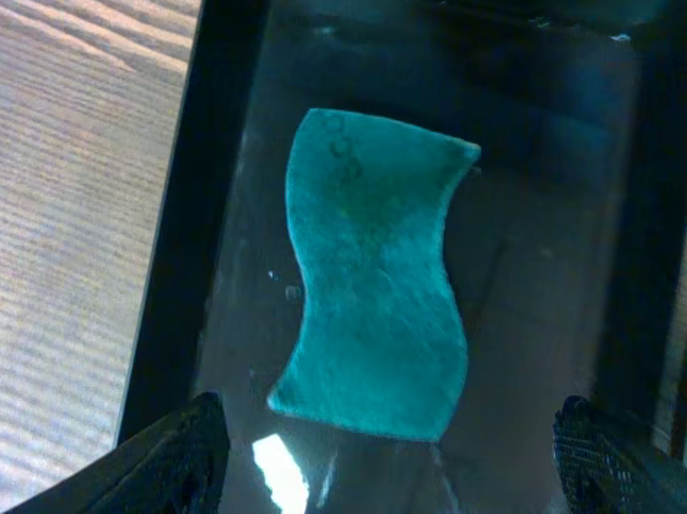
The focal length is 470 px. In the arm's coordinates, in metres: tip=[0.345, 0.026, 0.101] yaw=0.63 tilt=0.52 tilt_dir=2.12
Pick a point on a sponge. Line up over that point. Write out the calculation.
Sponge: at (374, 377)
Where the gripper would land: (378, 359)
Gap right in the picture ~ -0.002 m
Gap up in the picture ~ -0.006 m
Picture right, in the arm's axes = (cos(yaw), sin(yaw)) = (cos(0.63), sin(0.63)) = (0.808, 0.589)
Picture up, in the arm's axes = (-sin(yaw), cos(yaw)) = (-0.589, 0.808)
Move = gap right * picture right + gap up * picture up = -0.002 * (0.808, 0.589) + (-0.006) * (-0.589, 0.808) = (0.002, -0.006) m
New position = tip + move = (0.345, 0.026) + (0.002, -0.006) = (0.347, 0.020) m
Distance to move = sqrt(0.002**2 + (-0.006)**2) = 0.006 m
Already lined up (within 0.02 m)? 0.006 < 0.02, so yes
